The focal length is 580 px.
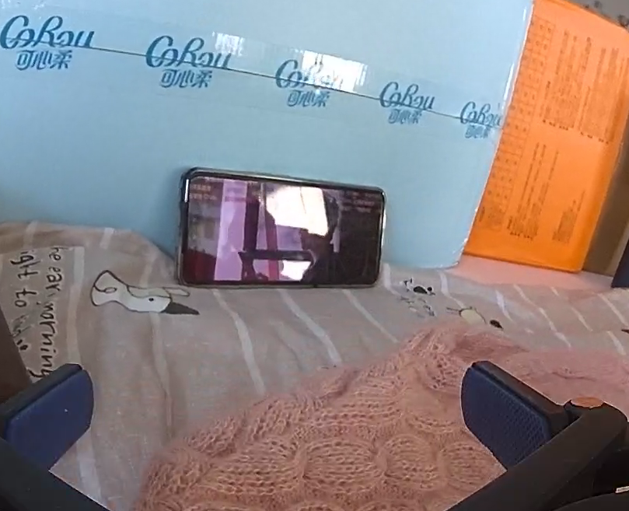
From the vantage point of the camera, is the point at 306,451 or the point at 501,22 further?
the point at 501,22

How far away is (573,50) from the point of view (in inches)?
21.16

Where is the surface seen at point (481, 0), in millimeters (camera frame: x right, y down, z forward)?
(138, -204, 425)

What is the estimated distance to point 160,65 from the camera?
1.060ft

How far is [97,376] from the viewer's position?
0.23 meters

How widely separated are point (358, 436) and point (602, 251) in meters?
0.54

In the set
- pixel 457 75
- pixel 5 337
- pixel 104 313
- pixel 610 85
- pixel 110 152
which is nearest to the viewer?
pixel 5 337

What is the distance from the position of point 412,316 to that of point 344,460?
0.20 meters

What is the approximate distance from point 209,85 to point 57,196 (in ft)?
0.38

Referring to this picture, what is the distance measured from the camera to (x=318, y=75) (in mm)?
380

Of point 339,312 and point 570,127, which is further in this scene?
point 570,127

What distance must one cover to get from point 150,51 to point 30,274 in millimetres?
145

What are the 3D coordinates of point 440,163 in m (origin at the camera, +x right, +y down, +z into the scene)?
(0.104, -0.075, 0.467)

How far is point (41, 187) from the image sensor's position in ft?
1.04

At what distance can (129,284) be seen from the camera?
0.32 metres

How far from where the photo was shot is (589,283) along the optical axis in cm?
60.3

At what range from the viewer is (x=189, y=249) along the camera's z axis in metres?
0.36

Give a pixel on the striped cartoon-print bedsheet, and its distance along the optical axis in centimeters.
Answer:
(277,322), 32.8 centimeters
